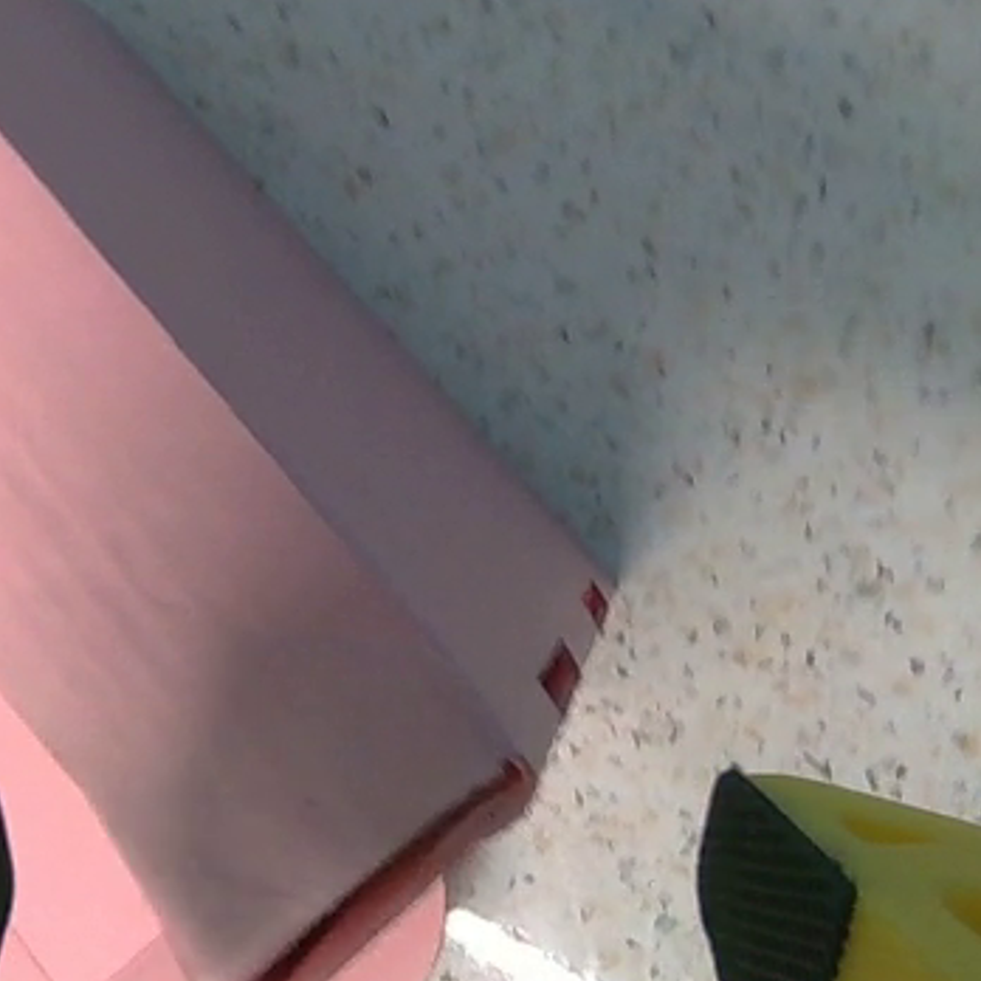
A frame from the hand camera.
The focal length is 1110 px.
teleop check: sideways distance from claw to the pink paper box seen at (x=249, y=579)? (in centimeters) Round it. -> Close to 1 centimeter to the left.
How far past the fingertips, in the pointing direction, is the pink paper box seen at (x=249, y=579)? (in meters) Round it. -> 0.02 meters in the pointing direction.
